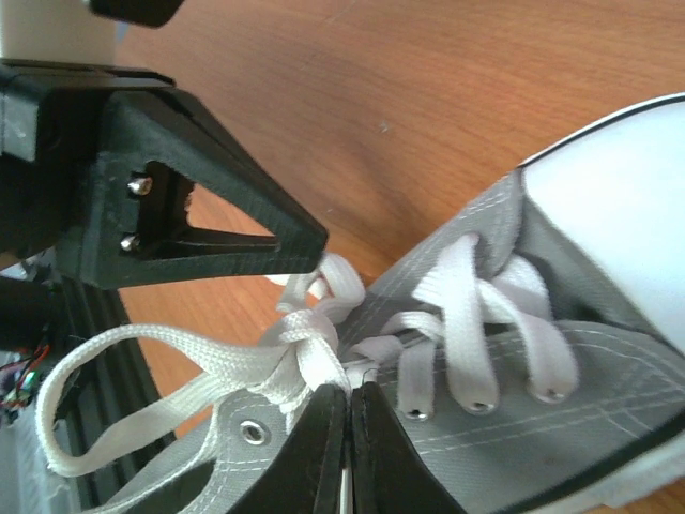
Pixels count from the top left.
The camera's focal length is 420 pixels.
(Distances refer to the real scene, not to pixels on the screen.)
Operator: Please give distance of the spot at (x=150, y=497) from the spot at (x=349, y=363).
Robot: About 94 mm, straight-line.
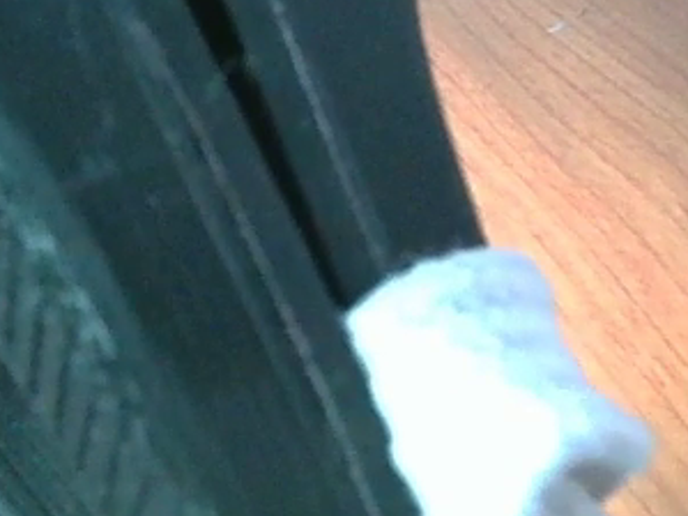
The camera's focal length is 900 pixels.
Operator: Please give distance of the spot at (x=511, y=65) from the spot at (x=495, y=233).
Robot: About 62 mm, straight-line.
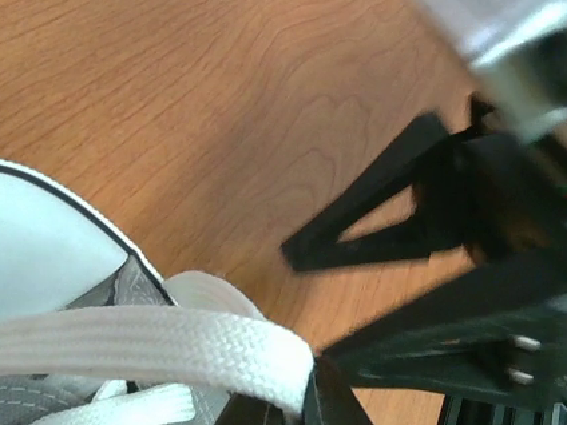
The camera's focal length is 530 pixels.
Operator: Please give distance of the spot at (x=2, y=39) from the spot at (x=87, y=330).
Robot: About 159 mm, straight-line.
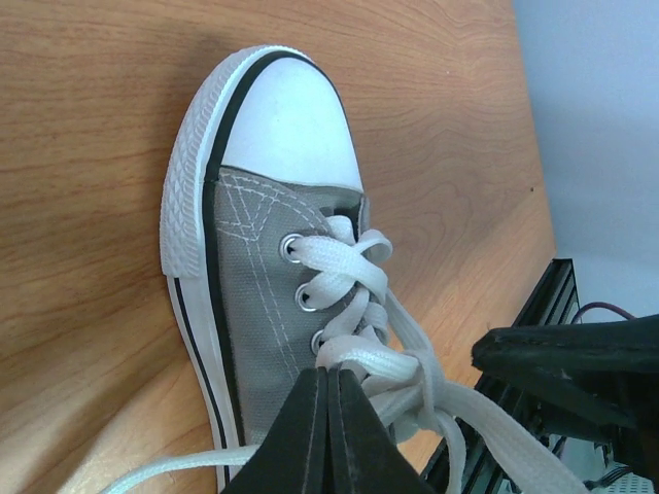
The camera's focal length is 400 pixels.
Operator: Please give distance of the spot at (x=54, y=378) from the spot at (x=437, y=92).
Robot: About 317 mm, straight-line.
